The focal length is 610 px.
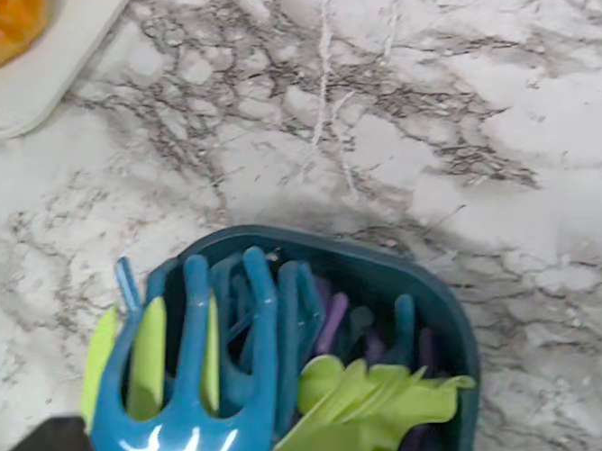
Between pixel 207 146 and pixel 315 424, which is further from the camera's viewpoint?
pixel 207 146

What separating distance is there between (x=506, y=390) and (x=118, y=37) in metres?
0.378

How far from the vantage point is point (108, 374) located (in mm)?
275

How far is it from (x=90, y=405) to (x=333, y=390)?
0.110 m

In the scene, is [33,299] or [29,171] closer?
[33,299]

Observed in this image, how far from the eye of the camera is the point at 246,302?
11.30 inches

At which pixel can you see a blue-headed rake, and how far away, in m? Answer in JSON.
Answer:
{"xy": [178, 446], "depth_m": 0.254}

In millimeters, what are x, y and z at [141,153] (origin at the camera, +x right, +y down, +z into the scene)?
(-111, -52, 446)

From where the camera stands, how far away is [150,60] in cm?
48.0

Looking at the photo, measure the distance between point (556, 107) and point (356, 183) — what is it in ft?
0.485

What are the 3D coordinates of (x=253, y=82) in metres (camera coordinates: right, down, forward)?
(-0.034, -0.103, 0.453)

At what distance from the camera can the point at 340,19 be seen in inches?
18.24

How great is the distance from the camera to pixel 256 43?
18.41 inches

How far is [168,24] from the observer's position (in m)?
0.492

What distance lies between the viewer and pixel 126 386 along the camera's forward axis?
0.283 m

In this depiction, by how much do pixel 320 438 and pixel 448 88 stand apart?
0.259 metres

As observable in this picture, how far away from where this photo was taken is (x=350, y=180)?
406mm

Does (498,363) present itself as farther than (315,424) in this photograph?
Yes
